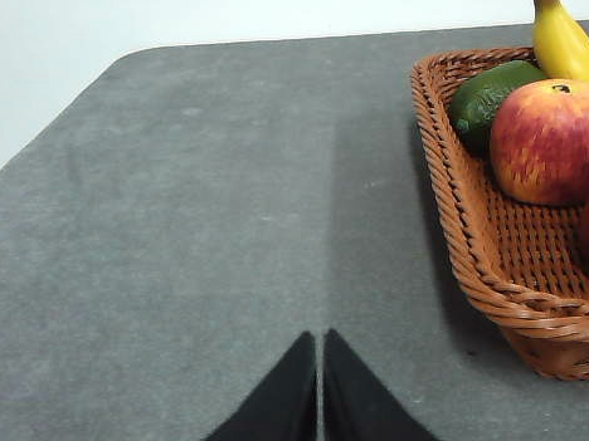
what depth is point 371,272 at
That's 31.8 cm.
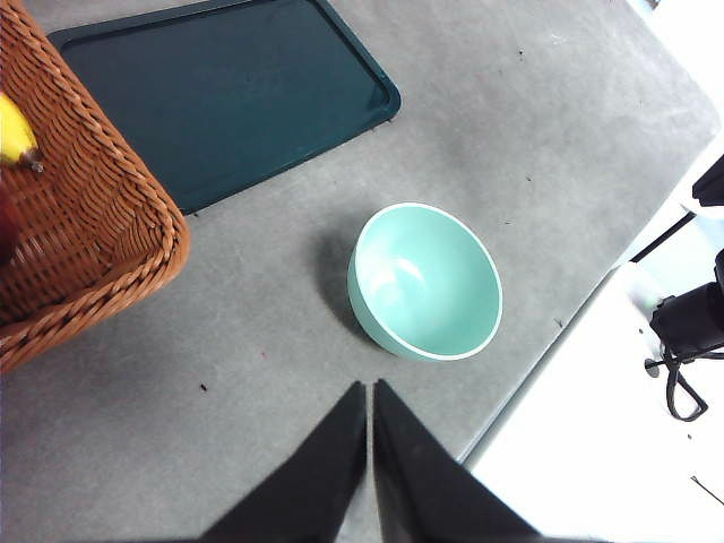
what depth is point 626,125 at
That's 67.7 cm.
